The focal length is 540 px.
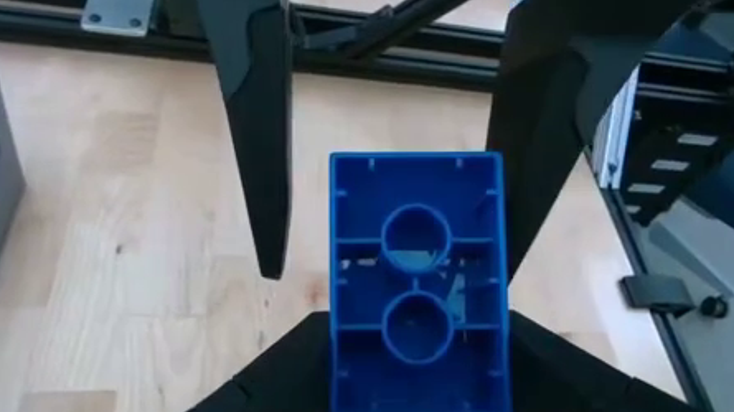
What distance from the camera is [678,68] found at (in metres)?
0.583

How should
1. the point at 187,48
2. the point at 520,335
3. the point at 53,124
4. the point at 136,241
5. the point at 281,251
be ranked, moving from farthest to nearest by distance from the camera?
1. the point at 187,48
2. the point at 53,124
3. the point at 136,241
4. the point at 281,251
5. the point at 520,335

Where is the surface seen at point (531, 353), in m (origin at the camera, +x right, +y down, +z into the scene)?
(0.026, 0.023, 0.083)

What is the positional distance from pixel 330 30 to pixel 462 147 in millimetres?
161

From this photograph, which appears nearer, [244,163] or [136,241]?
[244,163]

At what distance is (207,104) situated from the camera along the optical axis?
0.432 m

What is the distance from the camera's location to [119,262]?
1.103 feet

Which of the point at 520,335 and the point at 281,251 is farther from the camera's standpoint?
the point at 281,251

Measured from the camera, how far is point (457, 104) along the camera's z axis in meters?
0.501

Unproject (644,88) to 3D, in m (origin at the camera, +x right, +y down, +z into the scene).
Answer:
(0.283, -0.120, 0.555)

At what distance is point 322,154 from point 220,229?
107mm

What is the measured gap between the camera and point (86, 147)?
0.383m

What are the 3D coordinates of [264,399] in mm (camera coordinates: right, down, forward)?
(-13, 25, 67)

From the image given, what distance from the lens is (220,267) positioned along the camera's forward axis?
0.350 metres

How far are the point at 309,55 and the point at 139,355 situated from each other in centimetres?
28.7

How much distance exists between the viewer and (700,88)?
1.929 ft

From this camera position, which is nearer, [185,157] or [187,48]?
[185,157]

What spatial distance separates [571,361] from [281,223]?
0.060m

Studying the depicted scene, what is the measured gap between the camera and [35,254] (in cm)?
32.7

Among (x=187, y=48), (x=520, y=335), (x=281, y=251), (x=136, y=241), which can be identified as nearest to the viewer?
(x=520, y=335)

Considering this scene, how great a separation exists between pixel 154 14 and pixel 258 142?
409 mm

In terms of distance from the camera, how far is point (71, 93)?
410 mm

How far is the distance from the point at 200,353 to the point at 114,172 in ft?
0.495
